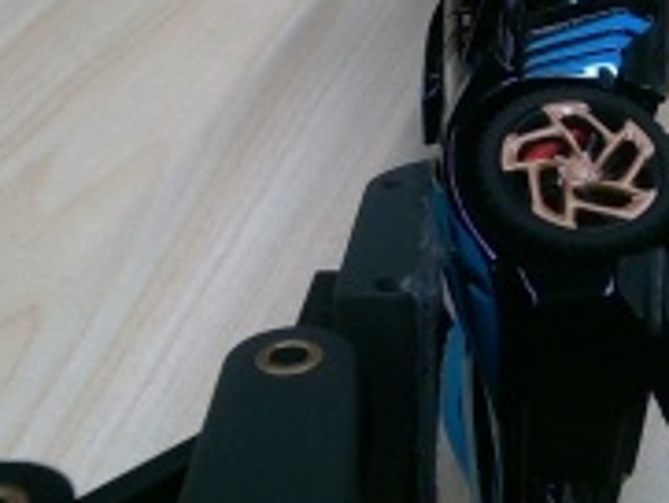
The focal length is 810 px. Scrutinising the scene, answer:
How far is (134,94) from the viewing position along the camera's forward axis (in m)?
0.190

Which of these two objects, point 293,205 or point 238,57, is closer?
point 293,205

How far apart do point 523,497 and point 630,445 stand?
1.3cm

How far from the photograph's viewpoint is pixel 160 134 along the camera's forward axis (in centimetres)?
18.3

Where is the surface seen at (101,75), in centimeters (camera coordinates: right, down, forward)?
(-5.3, -4.1, 19.6)

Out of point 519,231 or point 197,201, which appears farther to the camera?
point 197,201

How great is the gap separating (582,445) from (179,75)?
138 millimetres

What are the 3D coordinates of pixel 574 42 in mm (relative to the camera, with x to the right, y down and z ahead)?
(28, -24, 88)

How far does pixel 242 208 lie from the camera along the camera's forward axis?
168 millimetres

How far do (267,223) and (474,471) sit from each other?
0.083 m

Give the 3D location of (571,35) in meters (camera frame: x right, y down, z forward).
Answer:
(0.027, -0.025, 0.089)

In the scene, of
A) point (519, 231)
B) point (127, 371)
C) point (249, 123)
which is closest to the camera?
point (519, 231)

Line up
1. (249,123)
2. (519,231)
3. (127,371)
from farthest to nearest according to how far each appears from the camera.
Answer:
(249,123) → (127,371) → (519,231)

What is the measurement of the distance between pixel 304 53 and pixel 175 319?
0.070 metres

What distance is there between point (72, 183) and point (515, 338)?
4.85 inches

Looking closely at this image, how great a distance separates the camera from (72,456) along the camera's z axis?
147mm

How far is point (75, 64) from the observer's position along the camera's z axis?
7.83 inches

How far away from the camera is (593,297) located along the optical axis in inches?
3.13

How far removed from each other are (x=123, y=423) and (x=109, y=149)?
6.3cm

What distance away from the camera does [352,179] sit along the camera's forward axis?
0.550 ft

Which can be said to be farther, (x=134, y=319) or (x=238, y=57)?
(x=238, y=57)

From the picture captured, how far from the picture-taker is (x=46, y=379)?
0.156m

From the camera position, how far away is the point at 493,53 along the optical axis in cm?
9.2
